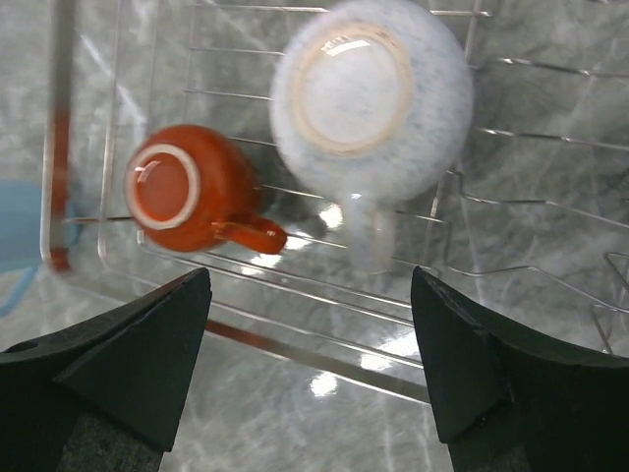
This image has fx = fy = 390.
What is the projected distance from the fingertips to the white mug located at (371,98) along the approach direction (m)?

Roughly 0.060 m ahead of the tips.

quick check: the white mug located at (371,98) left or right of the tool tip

Should be right.

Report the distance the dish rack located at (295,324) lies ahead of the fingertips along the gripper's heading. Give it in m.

0.059 m more.

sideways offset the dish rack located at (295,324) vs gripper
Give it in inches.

It's 0.6 in to the left.

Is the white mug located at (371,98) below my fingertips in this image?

No.

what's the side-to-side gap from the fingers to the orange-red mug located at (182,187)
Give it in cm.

Roughly 7.6 cm to the left for the orange-red mug located at (182,187).

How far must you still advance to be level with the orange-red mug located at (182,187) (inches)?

3.2 in ahead.

